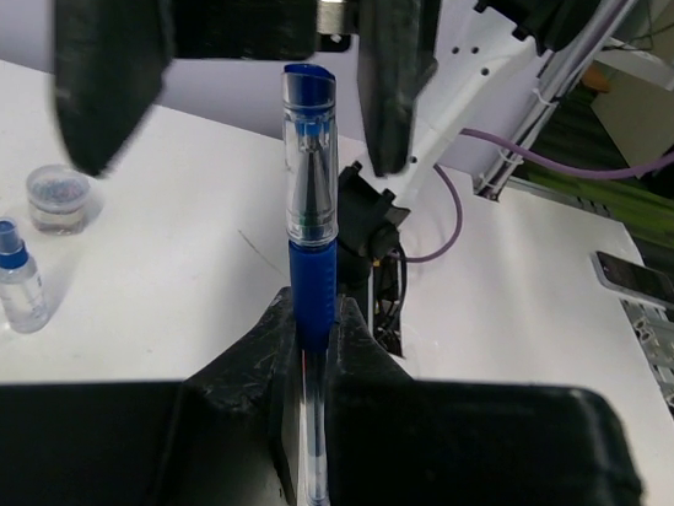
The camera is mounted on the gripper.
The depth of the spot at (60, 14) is 7 centimetres.
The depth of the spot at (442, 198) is 79 centimetres.
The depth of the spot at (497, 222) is 80 centimetres.
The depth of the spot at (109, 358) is 45 centimetres.
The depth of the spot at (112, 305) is 48 centimetres.
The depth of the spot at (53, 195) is 49 centimetres.
